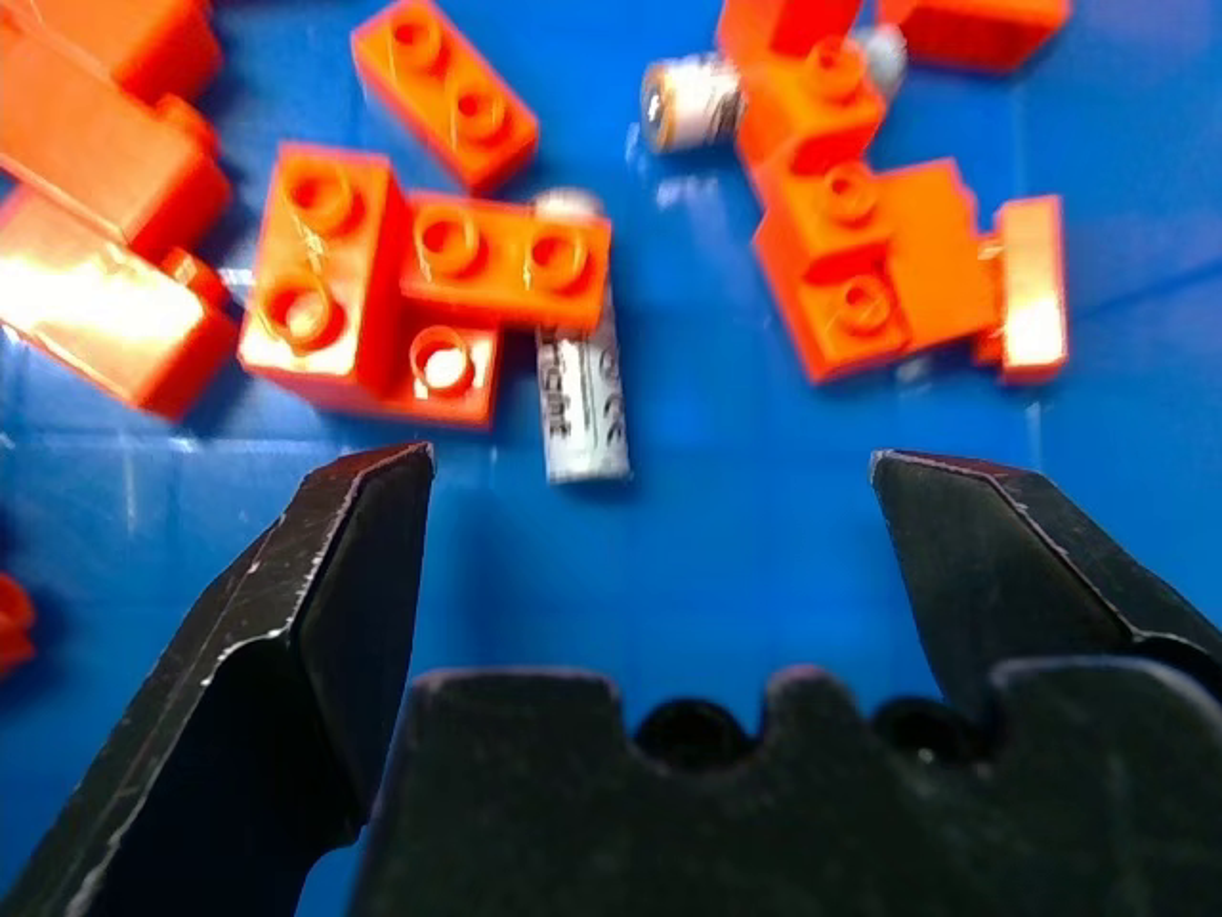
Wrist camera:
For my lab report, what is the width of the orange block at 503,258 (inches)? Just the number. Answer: 0.7
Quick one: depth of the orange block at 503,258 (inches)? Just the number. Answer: 4.3
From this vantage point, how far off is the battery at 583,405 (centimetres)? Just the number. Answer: 11.4
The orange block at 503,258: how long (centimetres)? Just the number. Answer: 2.7
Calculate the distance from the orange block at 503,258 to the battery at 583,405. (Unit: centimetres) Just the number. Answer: 2.4
